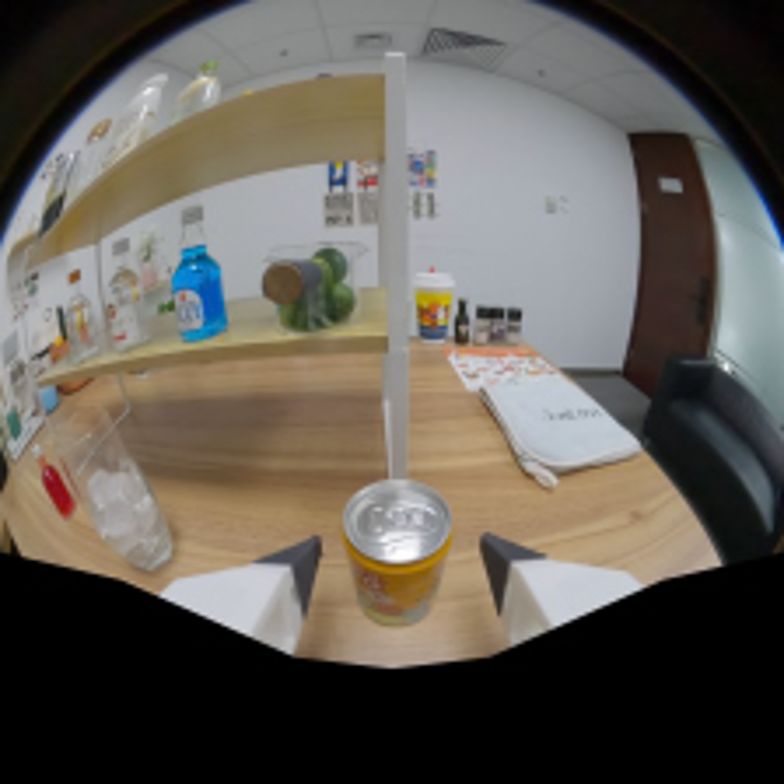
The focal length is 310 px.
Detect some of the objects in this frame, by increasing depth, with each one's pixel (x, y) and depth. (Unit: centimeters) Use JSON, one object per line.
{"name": "yellow beverage can", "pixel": [397, 537], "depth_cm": 12.6}
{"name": "clear container of limes", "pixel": [295, 257], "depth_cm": 15.6}
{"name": "clear glass bottle", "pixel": [197, 288], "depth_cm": 16.5}
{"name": "wooden shelf", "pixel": [253, 330], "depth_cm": 19.5}
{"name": "white fabric pouch", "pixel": [551, 425], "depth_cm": 33.3}
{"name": "spice jar", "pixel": [481, 330], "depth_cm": 63.2}
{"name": "spice jar", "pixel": [498, 330], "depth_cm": 63.2}

